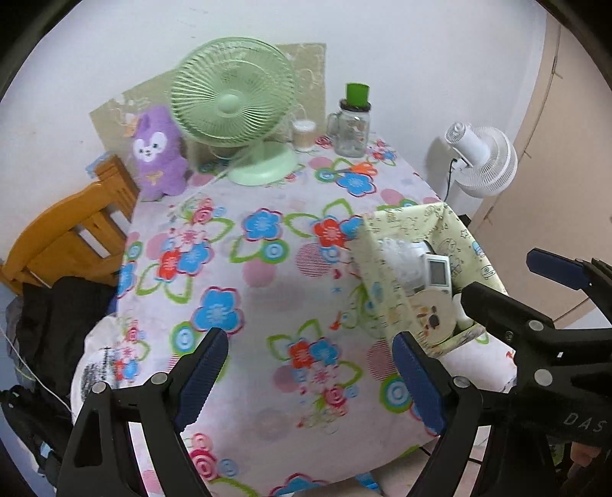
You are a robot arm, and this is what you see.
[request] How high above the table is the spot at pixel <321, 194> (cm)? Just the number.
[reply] 0
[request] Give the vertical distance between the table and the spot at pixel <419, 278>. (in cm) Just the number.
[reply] 5
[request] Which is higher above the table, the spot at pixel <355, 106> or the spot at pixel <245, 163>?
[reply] spot at pixel <355, 106>
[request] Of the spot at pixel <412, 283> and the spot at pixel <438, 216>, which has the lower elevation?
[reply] spot at pixel <412, 283>
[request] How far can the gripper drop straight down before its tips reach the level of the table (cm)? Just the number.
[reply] 19
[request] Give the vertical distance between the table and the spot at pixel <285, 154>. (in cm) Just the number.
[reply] 2
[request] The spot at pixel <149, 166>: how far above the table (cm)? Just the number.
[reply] 10
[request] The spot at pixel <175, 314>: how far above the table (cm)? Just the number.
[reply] 0
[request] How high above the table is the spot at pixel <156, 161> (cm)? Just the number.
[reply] 10
